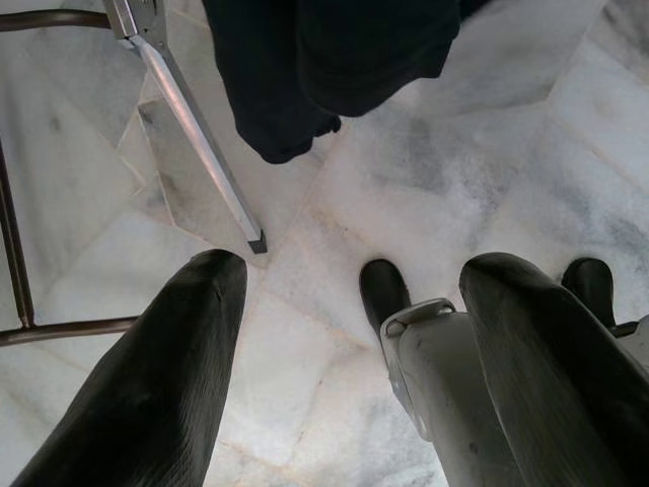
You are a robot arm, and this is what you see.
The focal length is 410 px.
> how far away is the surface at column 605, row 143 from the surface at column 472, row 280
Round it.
Approx. 0.65 meters
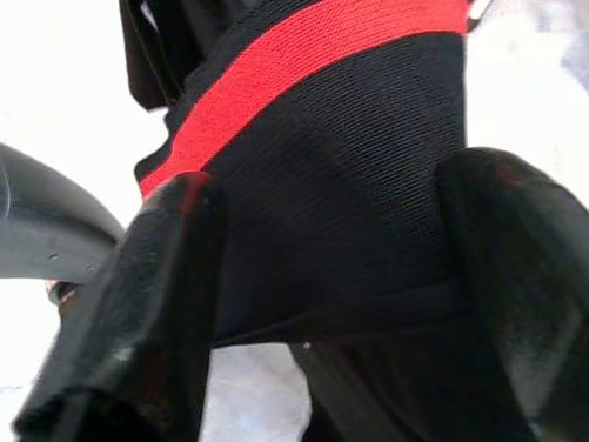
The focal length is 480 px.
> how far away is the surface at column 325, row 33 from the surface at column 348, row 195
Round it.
Approx. 0.03 meters
